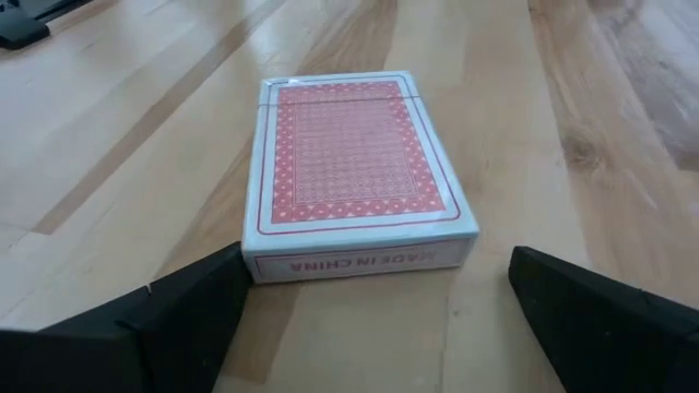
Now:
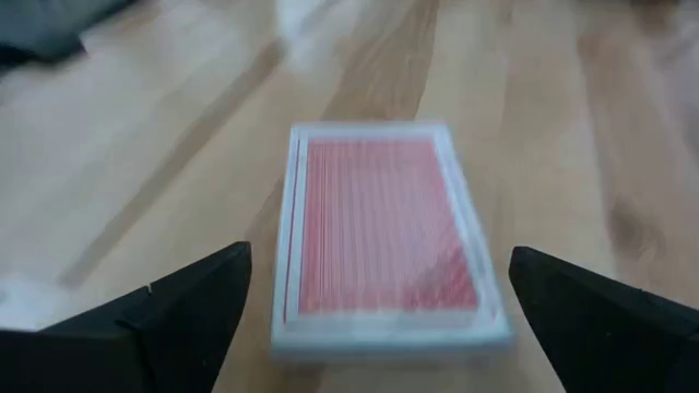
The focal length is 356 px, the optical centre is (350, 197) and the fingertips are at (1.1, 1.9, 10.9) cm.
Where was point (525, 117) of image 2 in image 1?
[483, 68]
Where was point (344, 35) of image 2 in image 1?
[310, 12]
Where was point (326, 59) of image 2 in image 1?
[294, 30]
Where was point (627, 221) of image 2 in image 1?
[580, 144]
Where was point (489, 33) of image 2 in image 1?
[449, 3]
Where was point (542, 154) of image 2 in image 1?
[499, 96]
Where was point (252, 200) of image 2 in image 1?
[221, 156]
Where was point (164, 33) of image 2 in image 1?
[128, 19]
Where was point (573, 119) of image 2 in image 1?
[527, 66]
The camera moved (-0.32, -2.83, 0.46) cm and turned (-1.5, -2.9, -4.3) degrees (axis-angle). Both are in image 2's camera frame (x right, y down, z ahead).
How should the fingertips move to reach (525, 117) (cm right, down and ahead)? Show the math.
Same point in image 1: (483, 68)
Lens distortion: small
Without the rotation = (483, 68) rotated by (1.5, 2.9, 4.3) degrees = (515, 66)
Disparity in y = 66 - 117 = -51 px
Pixels from centre = 66 - 197 = -131 px
Depth = (focal length · move down - pixels from centre · move ahead) / disparity = (356 · (-2.83) - (-131) · 0.46) / (-51) = (-1007.48 - (-60.26)) / (-51) = -947.22 / (-51) = 18.6 cm
Right of the camera = (x - centre x) · depth / focal length = (525 - 350) · 18.6 / 356 = 9.1 cm
Down from the camera = (y - centre y) · depth / focal length = (117 - 197) · 18.6 / 356 = -4.2 cm
From the fingertips = (right, down, depth) - fingertips = (9.1, -4.2, 18.6) - (1.1, 1.9, 10.9) = (8.0, -6.1, 7.7) cm
Between the fingers? no
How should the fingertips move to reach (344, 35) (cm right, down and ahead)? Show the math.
Same point in image 1: (310, 12)
Lens distortion: small
Without the rotation = (310, 12) rotated by (1.5, 2.9, 4.3) degrees = (342, -1)
Disparity in y = -1 - 35 = -36 px
Pixels from centre = -1 - 197 = -198 px
Depth = (focal length · move down - pixels from centre · move ahead) / disparity = (356 · (-2.83) - (-198) · 0.46) / (-36) = (-1007.48 - (-91.08)) / (-36) = -916.4 / (-36) = 25.5 cm
Right of the camera = (x - centre x) · depth / focal length = (344 - 350) · 25.5 / 356 = -0.4 cm
Down from the camera = (y - centre y) · depth / focal length = (35 - 197) · 25.5 / 356 = -11.6 cm
From the fingertips = (right, down, depth) - fingertips = (-0.4, -11.6, 25.5) - (1.1, 1.9, 10.9) = (-1.5, -13.5, 14.6) cm
Between the fingers? no
